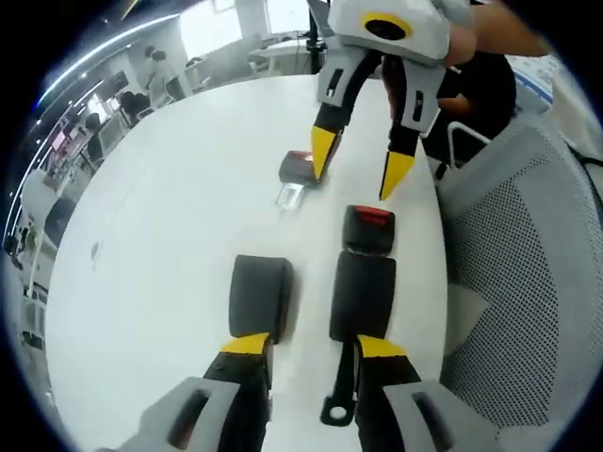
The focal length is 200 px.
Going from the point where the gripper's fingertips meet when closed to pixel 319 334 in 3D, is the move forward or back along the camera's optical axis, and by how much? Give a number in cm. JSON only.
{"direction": "forward", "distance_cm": 4.4}

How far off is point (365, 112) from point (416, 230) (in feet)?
0.878

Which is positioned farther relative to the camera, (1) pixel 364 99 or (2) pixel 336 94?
(1) pixel 364 99

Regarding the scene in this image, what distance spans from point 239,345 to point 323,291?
3.93 inches

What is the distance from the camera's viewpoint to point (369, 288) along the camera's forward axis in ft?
0.484

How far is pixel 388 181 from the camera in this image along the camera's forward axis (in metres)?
0.157

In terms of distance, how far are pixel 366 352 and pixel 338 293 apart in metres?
0.069

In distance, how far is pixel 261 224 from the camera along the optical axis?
214 mm

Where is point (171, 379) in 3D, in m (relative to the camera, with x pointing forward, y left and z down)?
(0.134, 0.150, 0.150)

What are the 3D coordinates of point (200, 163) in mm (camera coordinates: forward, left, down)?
(277, 183, -127)

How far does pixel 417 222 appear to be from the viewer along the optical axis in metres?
0.206

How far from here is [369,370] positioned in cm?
6.8

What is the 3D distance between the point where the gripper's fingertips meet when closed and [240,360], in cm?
5.2

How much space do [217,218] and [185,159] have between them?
0.180 meters

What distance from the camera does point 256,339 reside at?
3.93 inches

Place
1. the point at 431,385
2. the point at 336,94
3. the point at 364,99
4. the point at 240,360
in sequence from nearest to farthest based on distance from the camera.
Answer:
1. the point at 431,385
2. the point at 240,360
3. the point at 336,94
4. the point at 364,99

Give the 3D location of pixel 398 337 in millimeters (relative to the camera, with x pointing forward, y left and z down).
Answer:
(153, -79, 88)

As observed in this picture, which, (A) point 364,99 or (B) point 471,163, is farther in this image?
(A) point 364,99

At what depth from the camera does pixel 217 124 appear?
0.338m

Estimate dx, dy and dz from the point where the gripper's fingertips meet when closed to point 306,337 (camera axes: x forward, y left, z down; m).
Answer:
(0.044, 0.007, 0.026)

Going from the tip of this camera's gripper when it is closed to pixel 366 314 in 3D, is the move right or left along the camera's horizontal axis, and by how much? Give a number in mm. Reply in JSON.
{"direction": "right", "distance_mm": 39}

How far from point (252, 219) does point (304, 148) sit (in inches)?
5.38

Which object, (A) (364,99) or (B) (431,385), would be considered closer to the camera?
(B) (431,385)

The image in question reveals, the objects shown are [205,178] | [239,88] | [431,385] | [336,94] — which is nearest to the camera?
[431,385]

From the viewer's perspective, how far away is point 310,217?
0.706 feet

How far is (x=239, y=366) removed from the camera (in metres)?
0.073

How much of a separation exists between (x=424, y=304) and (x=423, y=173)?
0.599ft
